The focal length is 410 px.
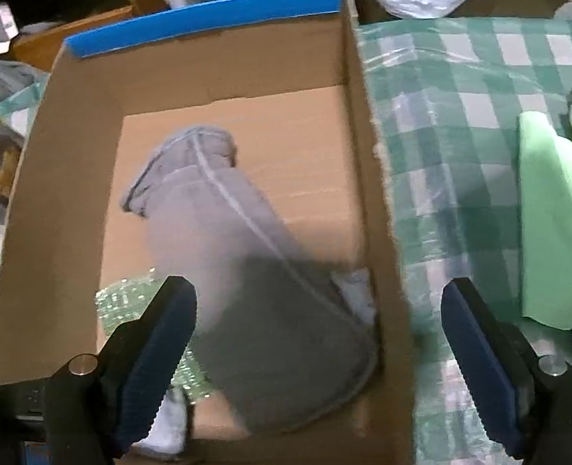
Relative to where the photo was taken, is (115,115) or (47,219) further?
(115,115)

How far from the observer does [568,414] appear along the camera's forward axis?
5.7 centimetres

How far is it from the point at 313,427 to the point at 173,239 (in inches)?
6.02

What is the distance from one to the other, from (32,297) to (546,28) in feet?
1.637

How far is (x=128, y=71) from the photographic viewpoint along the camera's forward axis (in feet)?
0.999

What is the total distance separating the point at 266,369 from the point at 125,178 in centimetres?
20.9

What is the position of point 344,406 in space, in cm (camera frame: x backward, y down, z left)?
(-25.2, 11.6, -3.6)

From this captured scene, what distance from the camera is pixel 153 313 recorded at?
96 mm

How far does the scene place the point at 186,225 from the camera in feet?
0.832

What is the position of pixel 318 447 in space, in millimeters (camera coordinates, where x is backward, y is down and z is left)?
(-245, 144, -19)

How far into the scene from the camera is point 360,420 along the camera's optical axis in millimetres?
247

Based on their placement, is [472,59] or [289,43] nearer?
[289,43]

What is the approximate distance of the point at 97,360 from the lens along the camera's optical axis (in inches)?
3.12

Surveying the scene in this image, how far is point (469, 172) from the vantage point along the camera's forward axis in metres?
0.281

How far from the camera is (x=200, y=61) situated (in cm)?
29.9

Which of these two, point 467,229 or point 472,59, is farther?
point 472,59

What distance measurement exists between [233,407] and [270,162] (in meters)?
0.187

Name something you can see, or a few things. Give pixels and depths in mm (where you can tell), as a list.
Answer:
- light green cloth [560, 231]: 259 mm
- grey garment [246, 258]: 252 mm
- small white sock [166, 425]: 229 mm
- blue-edged cardboard box [366, 149]
